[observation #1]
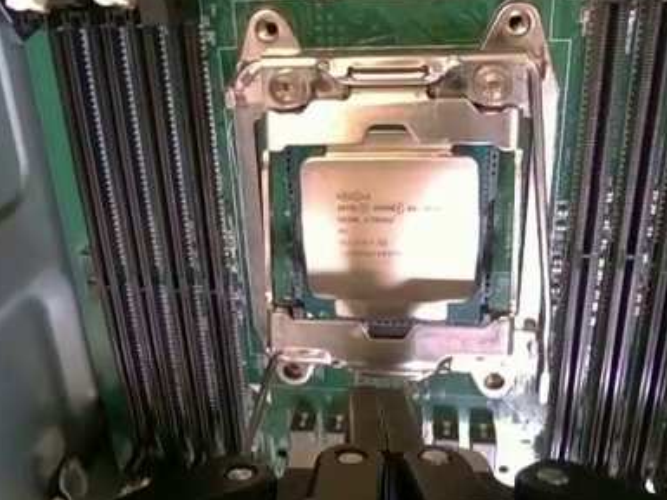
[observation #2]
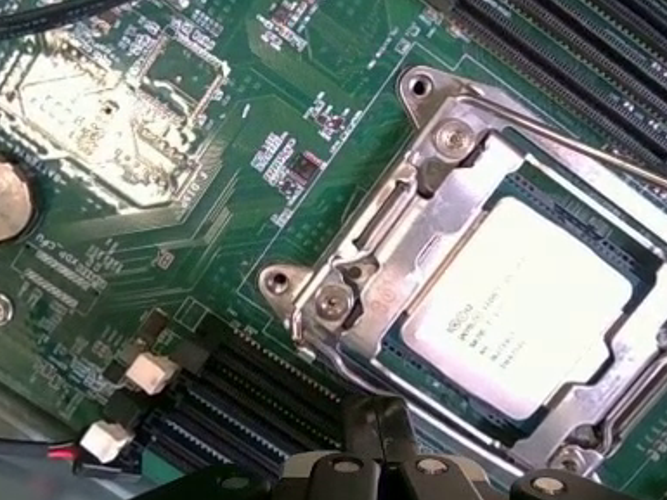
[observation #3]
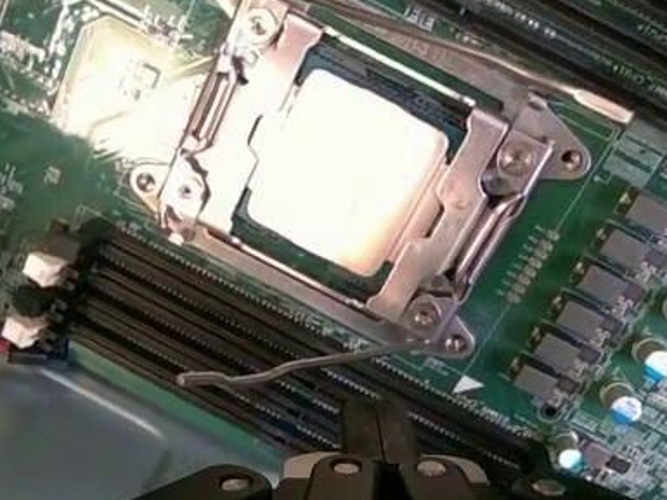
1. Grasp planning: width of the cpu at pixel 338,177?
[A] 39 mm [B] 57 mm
[A] 39 mm
